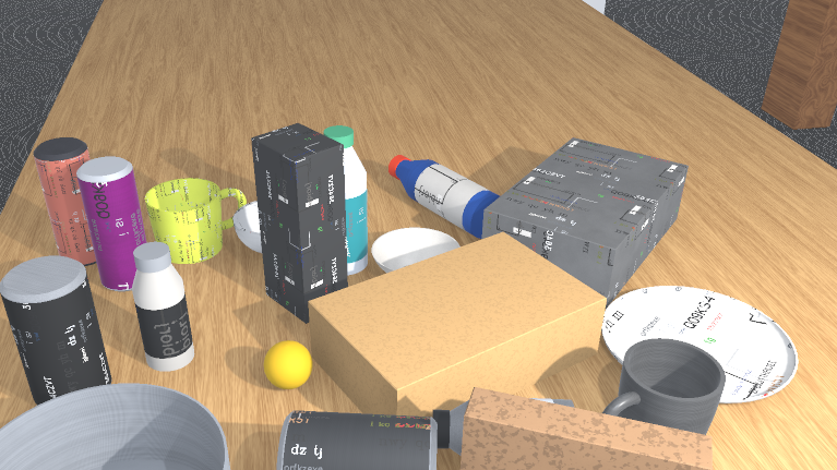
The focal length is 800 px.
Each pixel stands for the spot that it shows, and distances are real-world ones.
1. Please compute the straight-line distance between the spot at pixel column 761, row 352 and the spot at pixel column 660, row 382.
138mm
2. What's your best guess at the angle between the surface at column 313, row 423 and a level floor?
5°
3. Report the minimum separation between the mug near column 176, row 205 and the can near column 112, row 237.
19mm
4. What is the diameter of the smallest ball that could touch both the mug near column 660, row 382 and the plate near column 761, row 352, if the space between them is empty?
5mm
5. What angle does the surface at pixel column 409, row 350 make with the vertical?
90°
